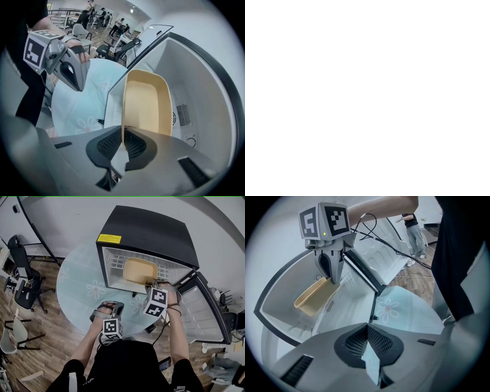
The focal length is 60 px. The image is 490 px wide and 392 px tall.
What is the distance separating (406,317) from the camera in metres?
0.23

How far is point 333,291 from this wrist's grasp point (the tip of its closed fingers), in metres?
0.15

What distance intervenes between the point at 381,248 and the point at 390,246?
0.239 feet

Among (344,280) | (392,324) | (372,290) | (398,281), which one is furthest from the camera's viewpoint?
(398,281)

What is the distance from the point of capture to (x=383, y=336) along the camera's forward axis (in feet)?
0.18

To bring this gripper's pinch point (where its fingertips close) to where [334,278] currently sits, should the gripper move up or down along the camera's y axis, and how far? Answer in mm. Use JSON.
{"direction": "up", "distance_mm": 97}

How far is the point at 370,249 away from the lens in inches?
10.78

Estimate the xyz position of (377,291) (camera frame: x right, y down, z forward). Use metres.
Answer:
(0.069, -0.018, 0.415)

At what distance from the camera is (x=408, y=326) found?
204mm

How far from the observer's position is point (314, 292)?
111 mm

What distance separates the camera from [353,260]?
0.855 ft

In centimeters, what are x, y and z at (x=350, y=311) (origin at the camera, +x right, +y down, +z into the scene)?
(-14.1, 14.6, 45.1)

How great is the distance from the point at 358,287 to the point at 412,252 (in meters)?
2.17

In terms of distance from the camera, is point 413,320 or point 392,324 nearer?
point 413,320

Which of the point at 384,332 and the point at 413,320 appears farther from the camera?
the point at 413,320

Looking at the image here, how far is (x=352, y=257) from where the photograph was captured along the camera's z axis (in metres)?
0.25

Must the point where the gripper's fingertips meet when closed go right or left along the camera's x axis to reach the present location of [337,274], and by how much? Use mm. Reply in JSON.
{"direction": "left", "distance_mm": 92}

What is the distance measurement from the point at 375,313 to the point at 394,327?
0.472 feet

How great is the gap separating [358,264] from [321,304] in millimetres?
244

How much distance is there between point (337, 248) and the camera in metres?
0.09

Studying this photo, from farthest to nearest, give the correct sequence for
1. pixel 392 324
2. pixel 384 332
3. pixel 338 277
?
1. pixel 392 324
2. pixel 338 277
3. pixel 384 332

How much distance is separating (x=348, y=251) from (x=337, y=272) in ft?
0.56

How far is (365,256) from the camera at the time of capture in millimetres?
280

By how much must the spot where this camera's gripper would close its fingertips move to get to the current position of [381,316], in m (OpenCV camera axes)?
(0.074, 0.078, 0.209)

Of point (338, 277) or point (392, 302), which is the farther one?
point (392, 302)

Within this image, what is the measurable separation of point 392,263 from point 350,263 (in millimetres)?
275

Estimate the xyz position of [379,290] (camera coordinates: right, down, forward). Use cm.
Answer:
(7.9, -2.2, 39.3)
